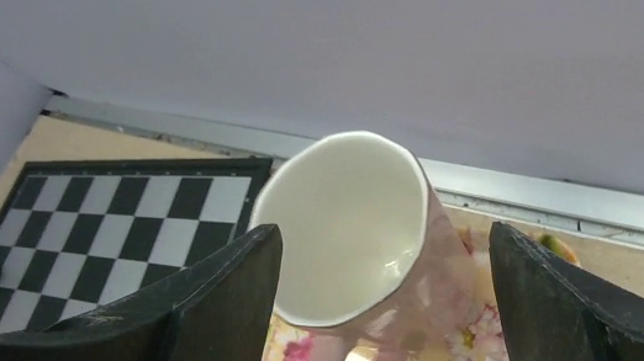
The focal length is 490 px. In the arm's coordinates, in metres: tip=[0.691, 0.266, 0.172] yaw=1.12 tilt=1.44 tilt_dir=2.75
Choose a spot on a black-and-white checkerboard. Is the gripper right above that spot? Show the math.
Black-and-white checkerboard: pixel (85, 233)
Where the gripper would land: (420, 271)
Error right in the picture ≈ -0.323 m
Error up in the picture ≈ 0.106 m
Picture right, in the arm's axes = (cos(yaw), sin(yaw)) = (cos(1.12), sin(1.12)) = (0.436, 0.900)
Picture up, in the arm's axes = (-sin(yaw), cos(yaw)) = (-0.900, 0.436)
Move = error right × picture right + error up × picture up = -0.323 × (0.436, 0.900) + 0.106 × (-0.900, 0.436) = (-0.236, -0.244) m
New position = tip + move = (0.691, 0.266) + (-0.236, -0.244) = (0.455, 0.022) m
Distance to move = √((-0.236)² + (-0.244)²) = 0.339 m
Lined up (within 0.02 m)? 0.339 ≥ 0.02, so no
